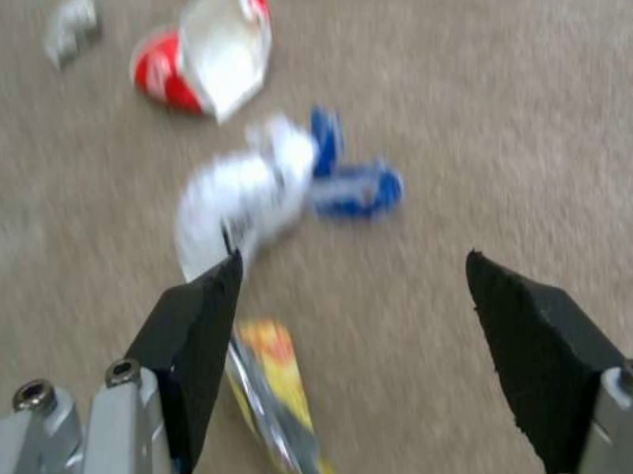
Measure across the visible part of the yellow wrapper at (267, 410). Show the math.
Actual span ≈ 4.2 cm
Opposite edges: (244, 418), (306, 398)
Span in pixels = √((306 - 244)² + (418 - 398)²) = 65 px
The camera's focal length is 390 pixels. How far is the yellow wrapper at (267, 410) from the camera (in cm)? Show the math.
Depth = focal length × actual span / span in pixels = 390 × 4.2 / 65 = 25.2 cm
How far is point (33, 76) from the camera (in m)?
0.421
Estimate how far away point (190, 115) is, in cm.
39.4
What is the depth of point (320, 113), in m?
0.364
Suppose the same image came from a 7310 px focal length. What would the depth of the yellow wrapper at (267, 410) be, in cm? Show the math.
Depth = focal length × actual span / span in pixels = 7310 × 4.2 / 65 = 472.3 cm
